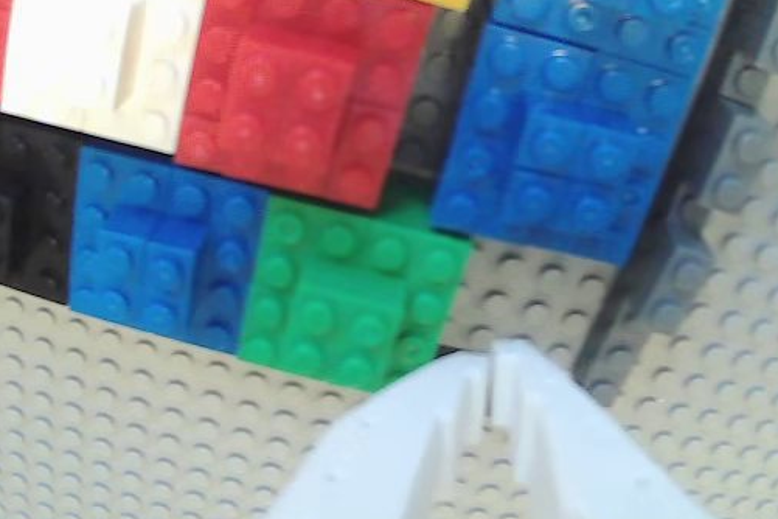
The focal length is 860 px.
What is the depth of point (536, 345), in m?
0.163
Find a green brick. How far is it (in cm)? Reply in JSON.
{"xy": [347, 288], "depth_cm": 12.2}
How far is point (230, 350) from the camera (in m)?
0.138
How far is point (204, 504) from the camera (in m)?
0.183
